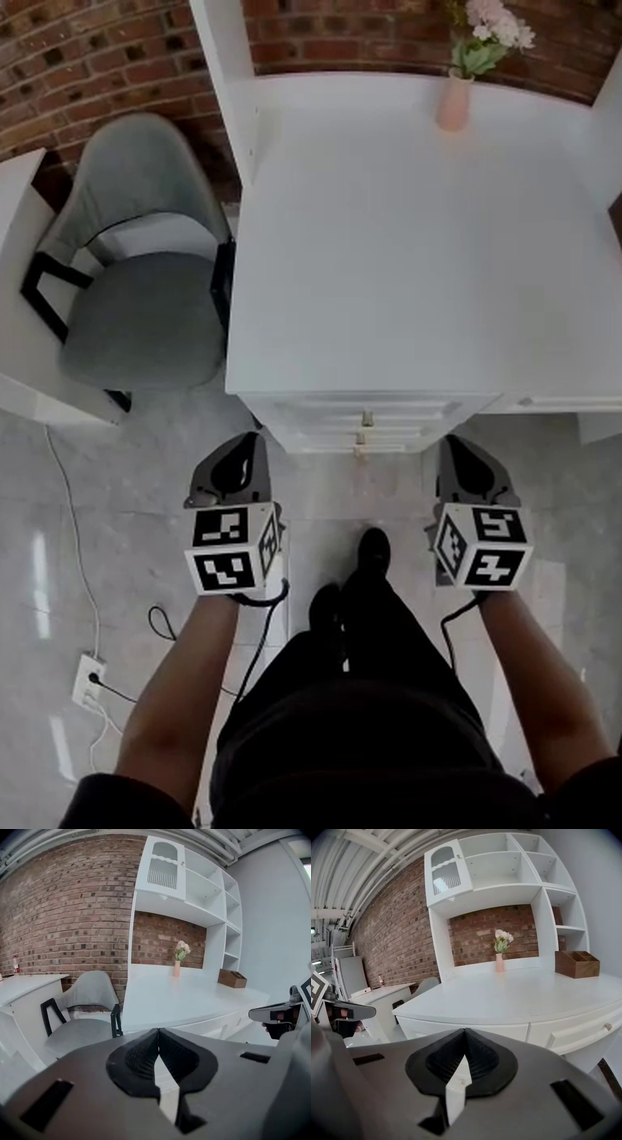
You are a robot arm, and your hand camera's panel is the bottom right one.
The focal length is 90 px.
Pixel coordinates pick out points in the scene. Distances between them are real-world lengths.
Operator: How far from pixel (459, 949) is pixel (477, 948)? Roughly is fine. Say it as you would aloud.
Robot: seventeen centimetres
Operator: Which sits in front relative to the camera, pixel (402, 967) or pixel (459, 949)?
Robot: pixel (459, 949)
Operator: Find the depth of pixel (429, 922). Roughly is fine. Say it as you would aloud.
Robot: eighty centimetres
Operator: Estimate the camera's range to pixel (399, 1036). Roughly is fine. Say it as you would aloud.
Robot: fifty-seven centimetres
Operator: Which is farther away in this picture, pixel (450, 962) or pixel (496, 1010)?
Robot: pixel (450, 962)
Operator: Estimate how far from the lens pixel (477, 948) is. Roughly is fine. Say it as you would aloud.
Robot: seventy-seven centimetres
